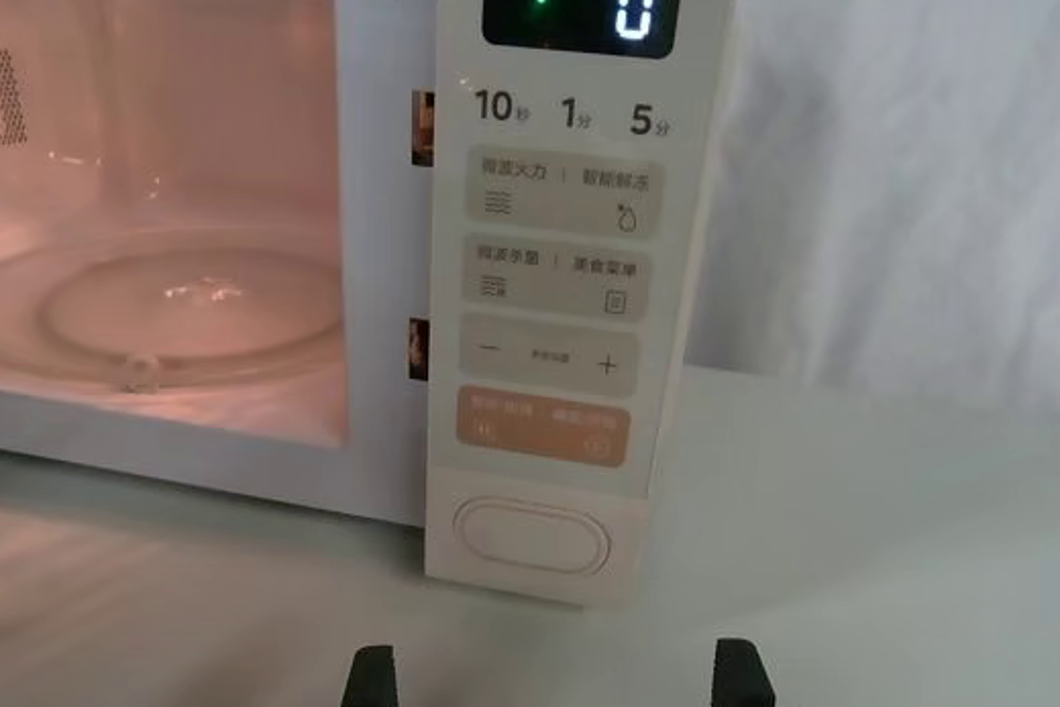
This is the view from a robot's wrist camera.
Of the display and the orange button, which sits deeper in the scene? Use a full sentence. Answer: Of the display and the orange button, the one sitting further away is the orange button.
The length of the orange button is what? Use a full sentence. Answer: The overall length of the orange button works out to 59 mm.
